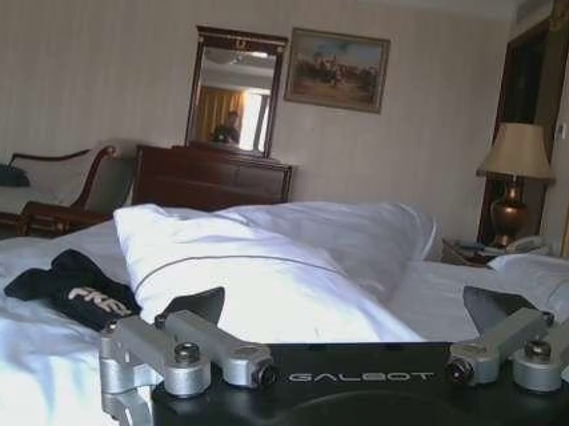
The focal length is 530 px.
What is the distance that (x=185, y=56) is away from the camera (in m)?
4.14

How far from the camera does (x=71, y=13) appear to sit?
417.6cm

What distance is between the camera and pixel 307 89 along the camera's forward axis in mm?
4089

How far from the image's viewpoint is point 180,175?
3.79m

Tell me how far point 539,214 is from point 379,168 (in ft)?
4.63

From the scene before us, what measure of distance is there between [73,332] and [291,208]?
637 mm

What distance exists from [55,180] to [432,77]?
3.07 meters

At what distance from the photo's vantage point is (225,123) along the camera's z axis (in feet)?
13.61

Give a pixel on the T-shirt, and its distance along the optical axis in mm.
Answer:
(72,294), 1012 mm

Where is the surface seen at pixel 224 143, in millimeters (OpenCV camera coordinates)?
(-473, -560, 4167)

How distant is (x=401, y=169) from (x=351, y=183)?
413 millimetres

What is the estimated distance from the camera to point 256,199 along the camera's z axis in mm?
3773

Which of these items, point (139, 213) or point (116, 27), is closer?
point (139, 213)

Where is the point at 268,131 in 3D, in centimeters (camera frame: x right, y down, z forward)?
(-12.6, -65.2, 412.8)

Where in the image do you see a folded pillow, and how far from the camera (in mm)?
(249, 265), 851 mm

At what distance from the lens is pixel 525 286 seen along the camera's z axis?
1918 millimetres

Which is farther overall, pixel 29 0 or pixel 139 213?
pixel 29 0

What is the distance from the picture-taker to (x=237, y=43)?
403.9 cm

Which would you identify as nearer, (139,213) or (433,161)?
(139,213)
